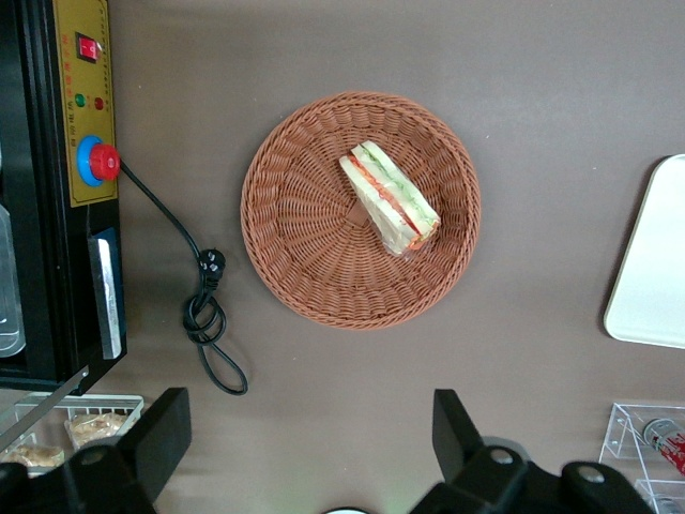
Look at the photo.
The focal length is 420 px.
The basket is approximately 292 mm in width.
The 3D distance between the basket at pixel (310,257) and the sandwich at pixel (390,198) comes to 155 mm.
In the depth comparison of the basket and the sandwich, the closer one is the sandwich.
